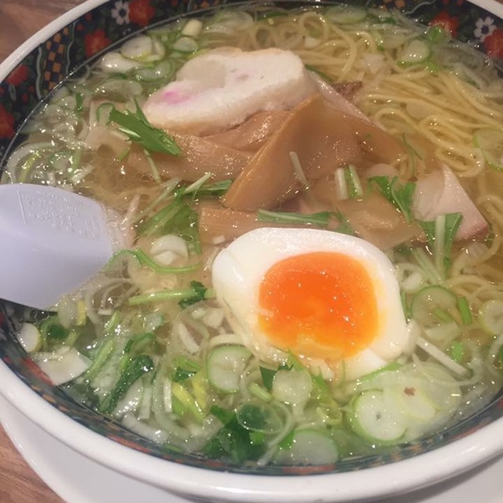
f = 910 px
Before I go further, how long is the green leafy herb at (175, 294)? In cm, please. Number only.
2.3
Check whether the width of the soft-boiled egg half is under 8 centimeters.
Yes.
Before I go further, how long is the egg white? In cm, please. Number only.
5.4
